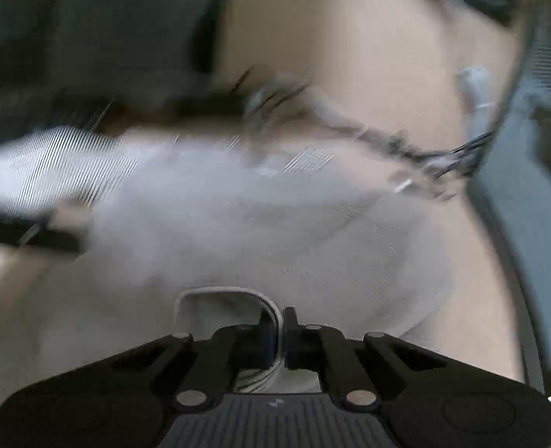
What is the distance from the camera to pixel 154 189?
0.845ft

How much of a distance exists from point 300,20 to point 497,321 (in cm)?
46.8

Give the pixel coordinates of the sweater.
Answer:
[253,223]

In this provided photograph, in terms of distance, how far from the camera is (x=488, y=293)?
0.789ft

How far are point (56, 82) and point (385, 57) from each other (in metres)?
0.472

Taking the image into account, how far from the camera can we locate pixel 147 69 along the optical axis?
25.8 cm

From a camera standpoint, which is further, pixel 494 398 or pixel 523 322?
pixel 523 322

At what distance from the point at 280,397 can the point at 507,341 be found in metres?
0.278

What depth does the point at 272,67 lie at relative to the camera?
1.385ft

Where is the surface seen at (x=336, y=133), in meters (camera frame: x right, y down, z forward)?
(0.094, -0.143, 0.439)

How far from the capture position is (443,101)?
1.296 feet

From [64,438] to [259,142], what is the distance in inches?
15.29

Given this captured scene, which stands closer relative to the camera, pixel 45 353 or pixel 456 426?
pixel 456 426

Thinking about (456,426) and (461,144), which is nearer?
(456,426)

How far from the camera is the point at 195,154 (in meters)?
0.300

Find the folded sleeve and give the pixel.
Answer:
(230, 308)

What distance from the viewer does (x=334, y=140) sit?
0.436m

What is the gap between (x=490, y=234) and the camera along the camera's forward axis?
30.1 centimetres

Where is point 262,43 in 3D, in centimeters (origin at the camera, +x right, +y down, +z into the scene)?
(-2.1, -28.7, 40.0)
